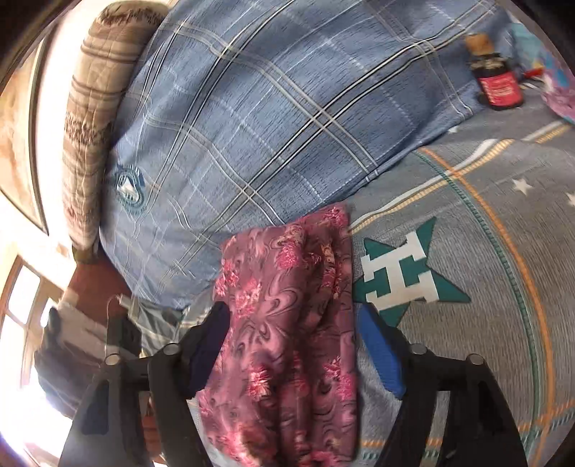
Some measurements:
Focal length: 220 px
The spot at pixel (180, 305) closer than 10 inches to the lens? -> No.
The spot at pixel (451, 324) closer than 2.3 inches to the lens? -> No.
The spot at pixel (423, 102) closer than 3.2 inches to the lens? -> No.
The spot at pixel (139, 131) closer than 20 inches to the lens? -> Yes.
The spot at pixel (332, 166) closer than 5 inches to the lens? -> No.
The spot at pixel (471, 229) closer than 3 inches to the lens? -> No.
